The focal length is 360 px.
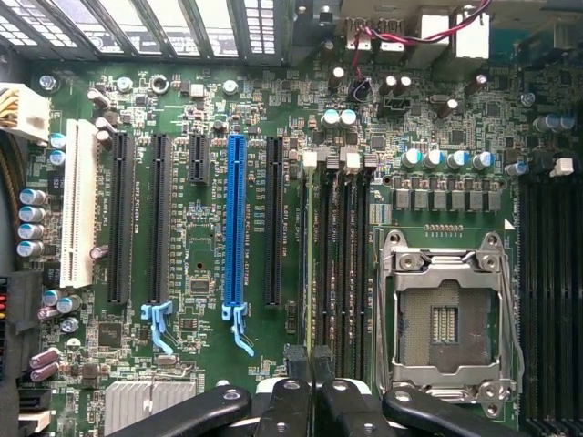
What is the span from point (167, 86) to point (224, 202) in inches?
2.91

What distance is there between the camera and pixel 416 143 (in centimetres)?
20.5

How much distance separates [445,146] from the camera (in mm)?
206

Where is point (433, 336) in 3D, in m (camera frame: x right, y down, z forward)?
(0.079, 0.063, 0.199)

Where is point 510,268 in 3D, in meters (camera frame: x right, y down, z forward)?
(0.127, 0.026, 0.205)

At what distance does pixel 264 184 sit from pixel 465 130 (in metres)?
0.120

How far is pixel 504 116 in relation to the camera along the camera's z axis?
0.208 metres

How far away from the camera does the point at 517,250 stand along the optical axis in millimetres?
205

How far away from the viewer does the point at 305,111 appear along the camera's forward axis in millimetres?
204

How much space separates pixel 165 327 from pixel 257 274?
5.8cm

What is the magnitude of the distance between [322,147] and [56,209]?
15.1 cm

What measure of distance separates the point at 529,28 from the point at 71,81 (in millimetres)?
255

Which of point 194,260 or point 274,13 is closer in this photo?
point 274,13

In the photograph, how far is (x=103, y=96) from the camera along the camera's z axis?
192 mm

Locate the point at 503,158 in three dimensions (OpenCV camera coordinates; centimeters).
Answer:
(12.4, -3.7, 20.7)

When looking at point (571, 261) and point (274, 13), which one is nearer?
point (274, 13)

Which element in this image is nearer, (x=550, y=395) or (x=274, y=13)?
(x=274, y=13)

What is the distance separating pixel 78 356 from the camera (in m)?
0.193

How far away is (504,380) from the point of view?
0.198 metres

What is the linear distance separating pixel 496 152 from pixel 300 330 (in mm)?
153

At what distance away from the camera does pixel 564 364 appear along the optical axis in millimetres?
200
